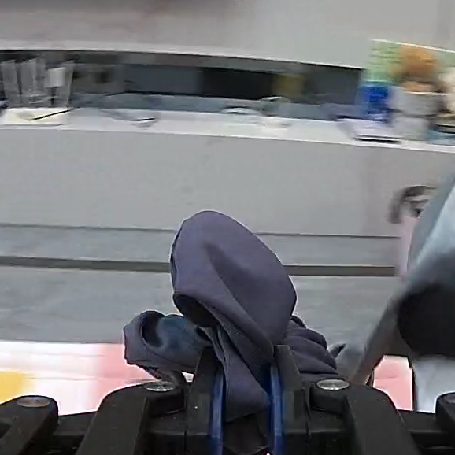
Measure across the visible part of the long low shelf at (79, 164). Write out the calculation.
Physical span ~ 34.2 cm
Opposite edges: (76, 227), (82, 109)
Span in pixels = sqrt((82 - 76)**2 + (227 - 109)**2) = 118 px
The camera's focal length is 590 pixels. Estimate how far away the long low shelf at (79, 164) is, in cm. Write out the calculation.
Depth = focal length * physical span / span in pixels = 590 * 34.2 / 118 = 171.0 cm
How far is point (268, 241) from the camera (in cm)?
169.8
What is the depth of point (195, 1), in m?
1.690
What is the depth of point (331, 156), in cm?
167.8
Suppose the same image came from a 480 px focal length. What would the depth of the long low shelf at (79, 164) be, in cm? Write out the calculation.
Depth = focal length * physical span / span in pixels = 480 * 34.2 / 118 = 139.1 cm
